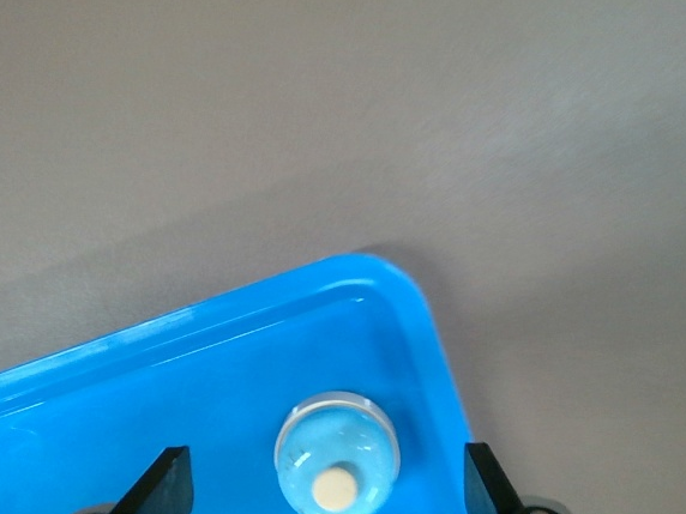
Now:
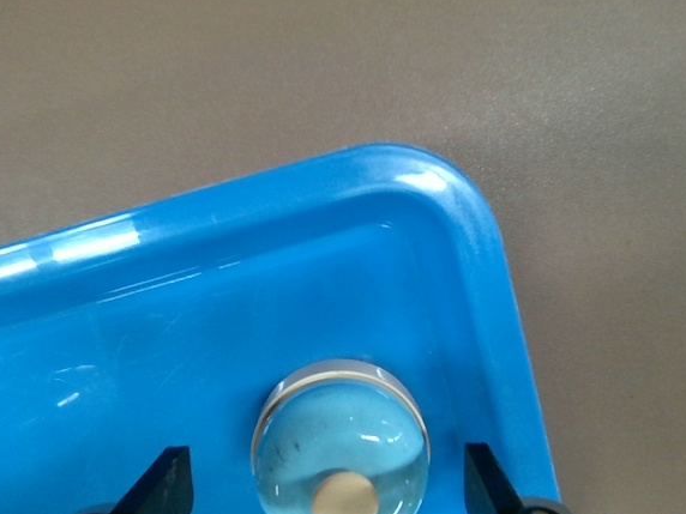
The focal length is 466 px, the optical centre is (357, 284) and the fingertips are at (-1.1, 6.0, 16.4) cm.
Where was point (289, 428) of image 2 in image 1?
[298, 440]
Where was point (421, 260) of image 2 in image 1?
[382, 322]
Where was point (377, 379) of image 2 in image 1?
[357, 404]
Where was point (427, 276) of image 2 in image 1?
[386, 332]
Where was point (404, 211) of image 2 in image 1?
[365, 294]
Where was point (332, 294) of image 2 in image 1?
[323, 347]
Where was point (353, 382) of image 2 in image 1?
[339, 408]
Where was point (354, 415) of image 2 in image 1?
[339, 430]
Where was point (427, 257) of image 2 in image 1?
[385, 320]
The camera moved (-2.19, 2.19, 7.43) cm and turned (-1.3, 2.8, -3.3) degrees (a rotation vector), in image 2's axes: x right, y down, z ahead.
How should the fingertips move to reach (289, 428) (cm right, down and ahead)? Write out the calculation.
In image 1: (298, 440)
Lens distortion: small, but there's too little parallax to triangulate reliably
Depth ≈ 14.6 cm
Right of the camera = (x - centre x) · depth / focal length = (289 - 357) · 14.6 / 466 = -2.1 cm
Down from the camera = (y - centre y) · depth / focal length = (428 - 284) · 14.6 / 466 = 4.5 cm
From the fingertips = (right, down, depth) - fingertips = (-2.1, 4.5, 14.6) - (-1.1, 6.0, 16.4) = (-1.0, -1.5, -1.8) cm
Would the fingertips close on that exact spot? maybe
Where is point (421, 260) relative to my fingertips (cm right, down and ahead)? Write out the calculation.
In image 1: (382, 322)
Lens distortion: small
Without the rotation = (382, 322) rotated by (1.3, -2.8, 3.3) degrees = (357, 312)
Shift in x = 357 - 421 = -64 px
Pixels from centre = 357 - 357 = 0 px
Depth = (focal length · move right - pixels from centre · move ahead) / shift = (466 · (-2.19) - 0 · 7.43) / (-64) = (-1020.54 - 0) / (-64) = -1020.54 / (-64) = 15.9 cm
Right of the camera = (x - centre x) · depth / focal length = (421 - 357) · 15.9 / 466 = 2.2 cm
Down from the camera = (y - centre y) · depth / focal length = (260 - 284) · 15.9 / 466 = -0.8 cm
From the fingertips = (right, down, depth) - fingertips = (2.2, -0.8, 15.9) - (-1.1, 6.0, 16.4) = (3.3, -6.8, -0.5) cm
Would the fingertips close on that exact spot? no
